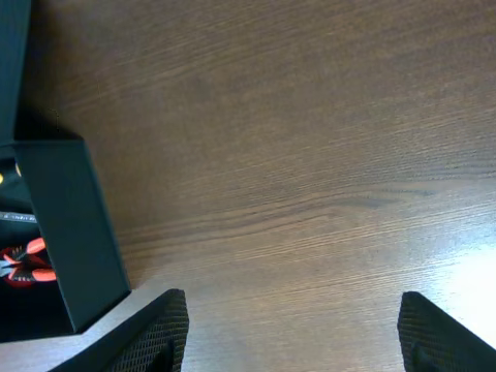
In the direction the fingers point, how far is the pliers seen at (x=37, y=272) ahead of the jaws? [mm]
219
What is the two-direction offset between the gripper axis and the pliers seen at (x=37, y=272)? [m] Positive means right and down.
[-0.283, 0.169]
